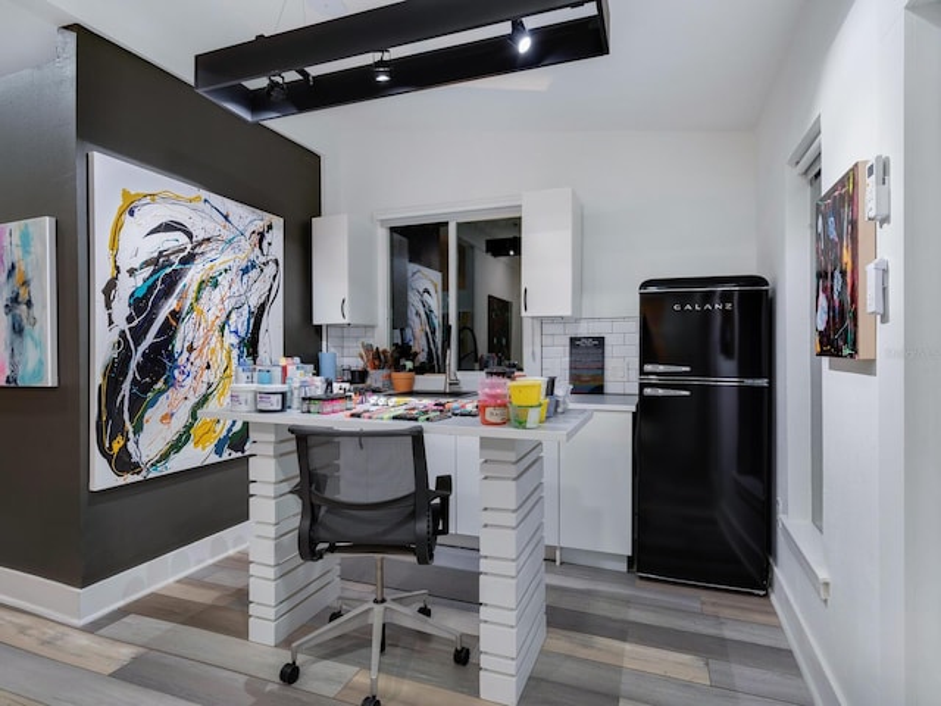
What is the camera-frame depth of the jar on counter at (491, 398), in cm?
184.4
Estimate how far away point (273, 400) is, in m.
2.17
